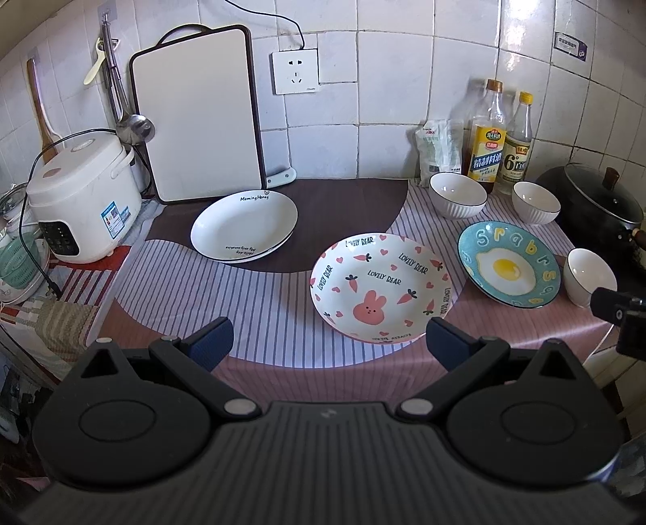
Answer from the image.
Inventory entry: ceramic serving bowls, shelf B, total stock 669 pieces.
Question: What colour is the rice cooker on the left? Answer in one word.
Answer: White

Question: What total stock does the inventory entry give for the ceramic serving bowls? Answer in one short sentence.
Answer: The total stock is 669 pieces.

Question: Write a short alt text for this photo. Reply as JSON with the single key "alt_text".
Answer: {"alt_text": "A kitchen counter with plates, bowls, bottles and a cooking pot against a tiled wall, seen above a black gripper."}

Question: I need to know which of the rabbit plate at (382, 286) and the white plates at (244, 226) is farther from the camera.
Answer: The white plates.

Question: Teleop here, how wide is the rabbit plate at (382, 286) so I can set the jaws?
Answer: 20.0 cm.

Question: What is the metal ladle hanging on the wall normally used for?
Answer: It is normally used for scooping and serving soup or other liquids.

